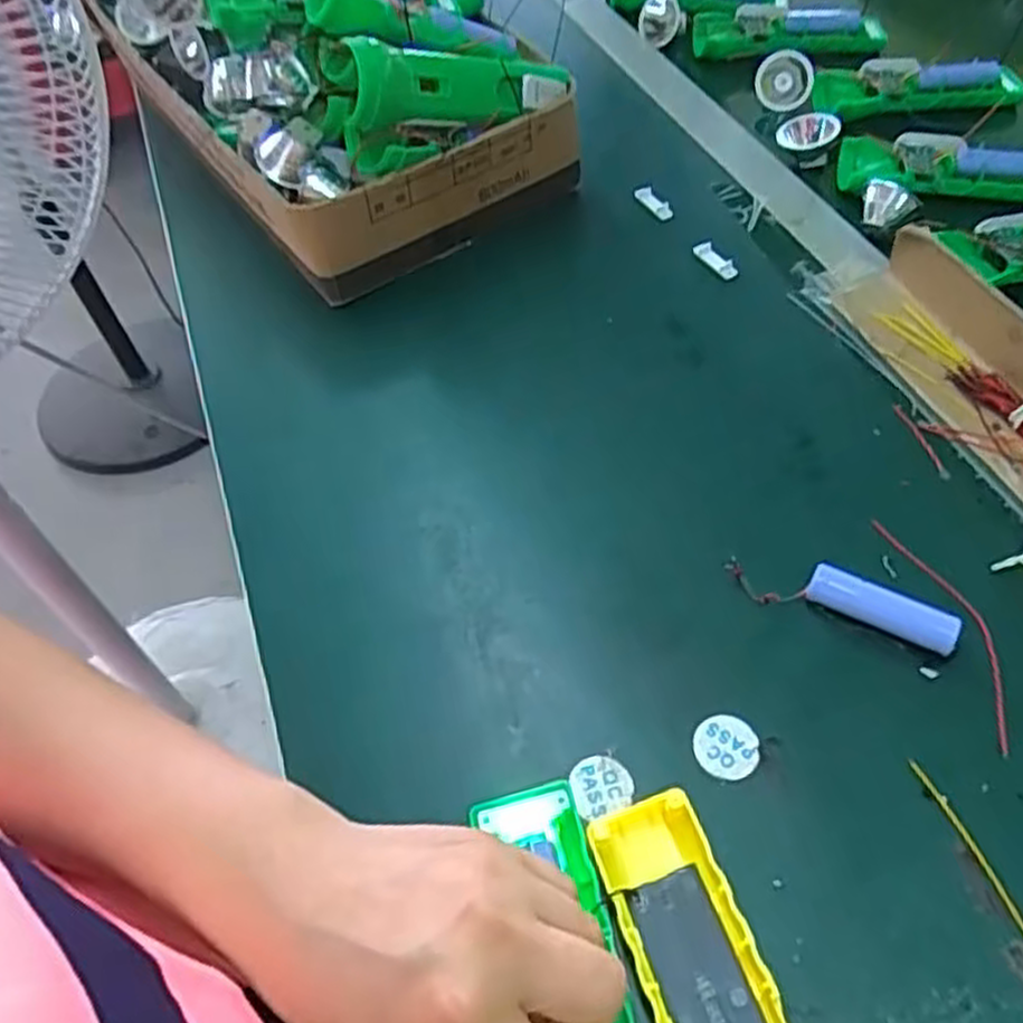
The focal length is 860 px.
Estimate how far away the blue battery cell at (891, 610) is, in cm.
40.0
